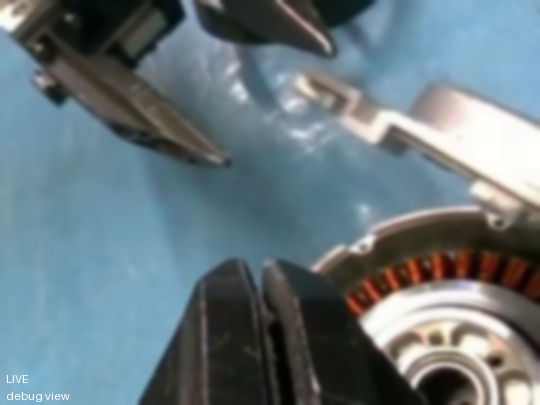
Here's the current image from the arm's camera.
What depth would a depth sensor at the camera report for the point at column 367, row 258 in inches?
about 6.9 in

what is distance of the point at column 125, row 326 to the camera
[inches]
about 9.3 in

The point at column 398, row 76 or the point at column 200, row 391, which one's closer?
the point at column 200, row 391

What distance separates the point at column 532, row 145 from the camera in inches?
about 4.9 in

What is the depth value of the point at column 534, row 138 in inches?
about 4.9 in

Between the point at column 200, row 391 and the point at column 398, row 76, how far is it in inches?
about 7.9 in

